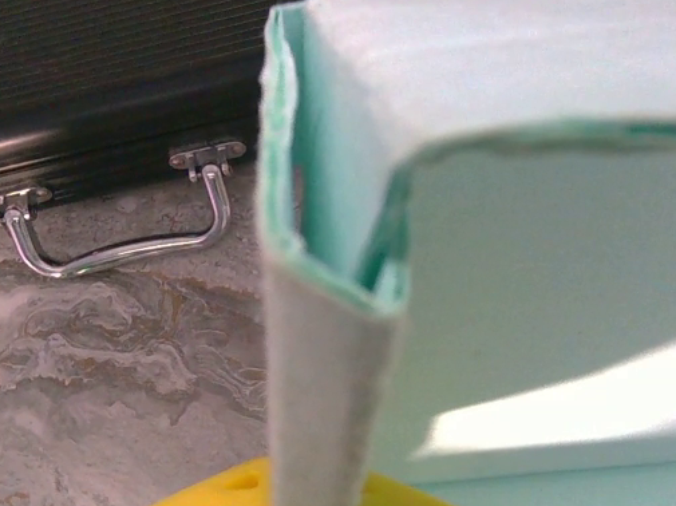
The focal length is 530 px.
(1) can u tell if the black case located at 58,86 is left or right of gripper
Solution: left
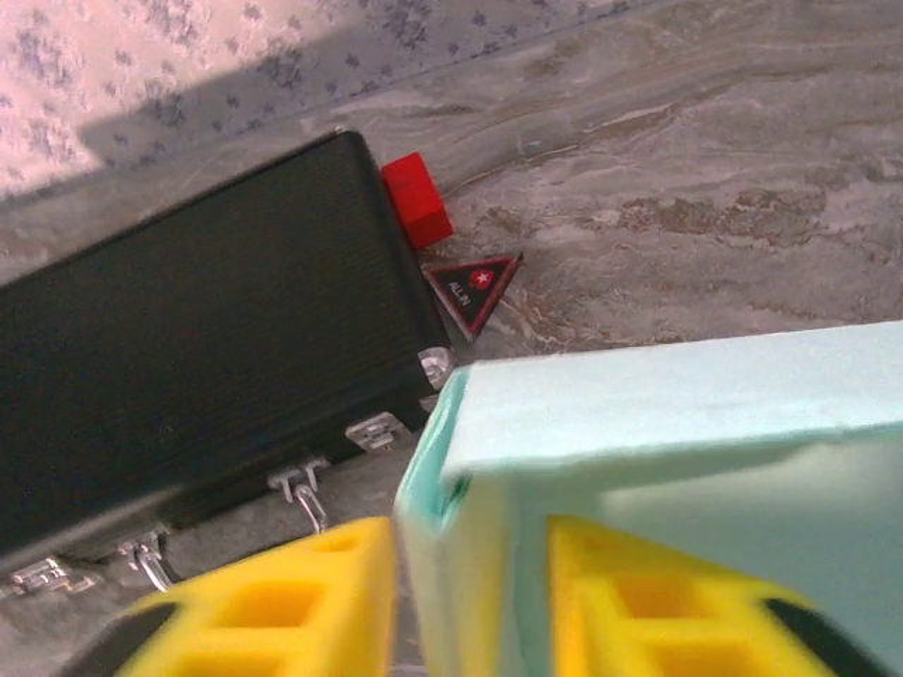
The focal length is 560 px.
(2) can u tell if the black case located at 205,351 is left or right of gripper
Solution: left
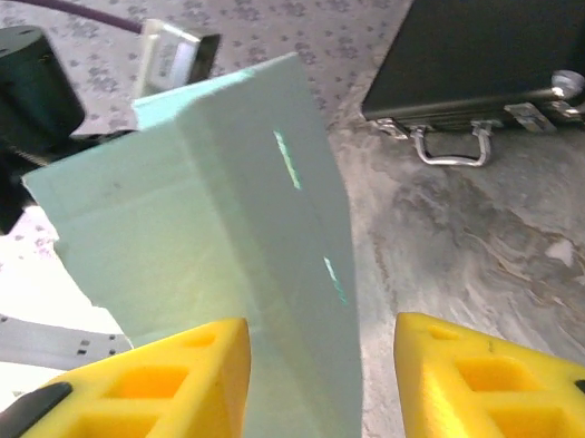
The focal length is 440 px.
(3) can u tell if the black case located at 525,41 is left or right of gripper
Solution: right
